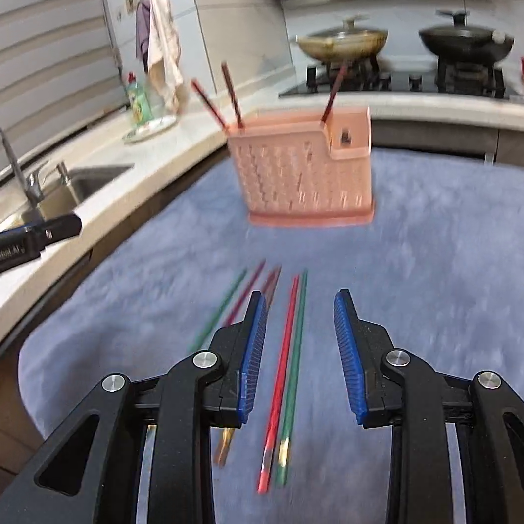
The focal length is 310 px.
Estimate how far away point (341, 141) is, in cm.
40.9
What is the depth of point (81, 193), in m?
0.765
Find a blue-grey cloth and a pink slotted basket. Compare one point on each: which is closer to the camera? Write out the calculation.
Blue-grey cloth: pixel (469, 262), depth ≈ 32.1 cm
Pink slotted basket: pixel (304, 170), depth ≈ 38.3 cm
Compare the depths: 32.1 < 38.3
Closer: blue-grey cloth
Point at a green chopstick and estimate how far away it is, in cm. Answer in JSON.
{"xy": [285, 437], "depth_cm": 20.4}
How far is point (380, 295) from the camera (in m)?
0.313
